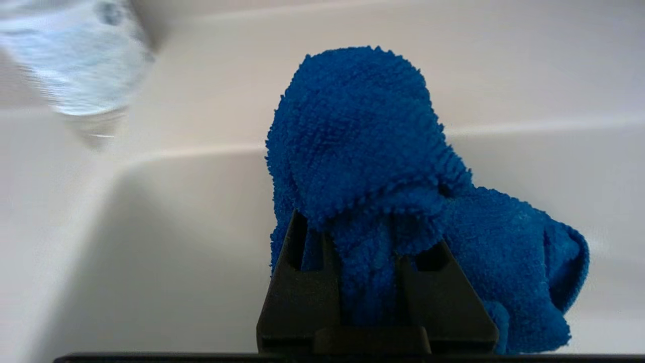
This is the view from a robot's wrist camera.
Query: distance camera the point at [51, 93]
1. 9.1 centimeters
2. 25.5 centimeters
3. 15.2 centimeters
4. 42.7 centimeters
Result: 2
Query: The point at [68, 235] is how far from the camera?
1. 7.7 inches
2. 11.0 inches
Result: 1
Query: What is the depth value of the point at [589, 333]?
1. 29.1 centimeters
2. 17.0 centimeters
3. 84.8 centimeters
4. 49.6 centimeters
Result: 2
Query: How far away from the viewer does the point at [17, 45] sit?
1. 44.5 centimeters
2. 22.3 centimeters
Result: 2
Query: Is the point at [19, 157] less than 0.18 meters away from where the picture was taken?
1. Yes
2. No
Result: 2
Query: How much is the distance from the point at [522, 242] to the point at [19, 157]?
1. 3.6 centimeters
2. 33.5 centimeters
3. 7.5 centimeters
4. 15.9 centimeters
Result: 2
